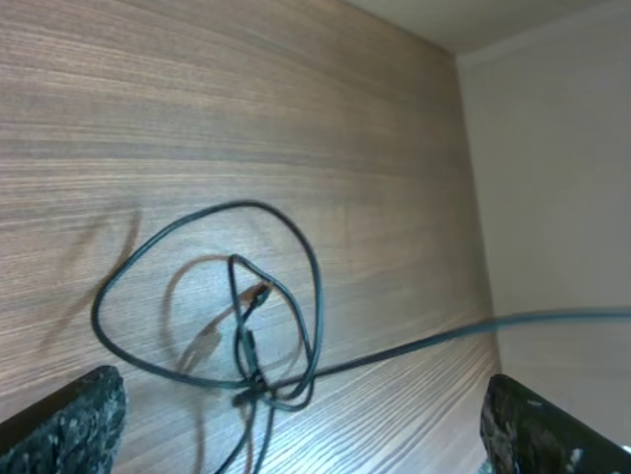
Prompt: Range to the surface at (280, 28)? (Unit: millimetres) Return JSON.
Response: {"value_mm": 526}

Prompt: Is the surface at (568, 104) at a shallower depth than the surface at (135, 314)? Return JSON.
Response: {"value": false}

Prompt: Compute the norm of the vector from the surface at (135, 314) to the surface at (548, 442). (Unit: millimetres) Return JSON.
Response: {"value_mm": 339}

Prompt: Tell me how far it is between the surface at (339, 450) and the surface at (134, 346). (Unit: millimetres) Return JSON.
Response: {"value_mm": 293}

